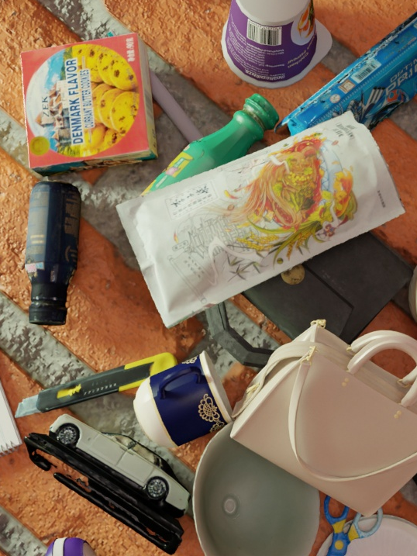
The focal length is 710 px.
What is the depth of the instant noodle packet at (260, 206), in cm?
72.4
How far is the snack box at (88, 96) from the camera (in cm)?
82.4
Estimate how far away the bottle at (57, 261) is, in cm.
79.7
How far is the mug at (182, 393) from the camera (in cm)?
75.4
